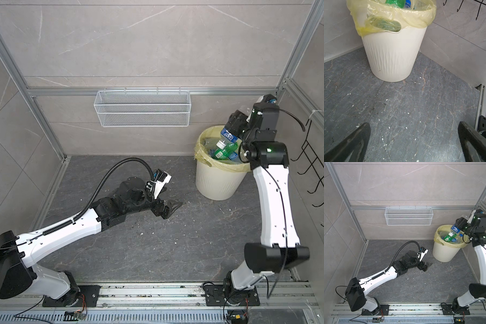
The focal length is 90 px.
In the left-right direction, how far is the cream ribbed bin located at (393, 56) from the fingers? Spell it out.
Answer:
seventy millimetres to the left
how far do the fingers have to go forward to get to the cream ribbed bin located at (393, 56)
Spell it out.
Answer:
two hundred forty-nine millimetres
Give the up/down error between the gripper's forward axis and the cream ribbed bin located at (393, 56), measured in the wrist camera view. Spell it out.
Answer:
six millimetres up
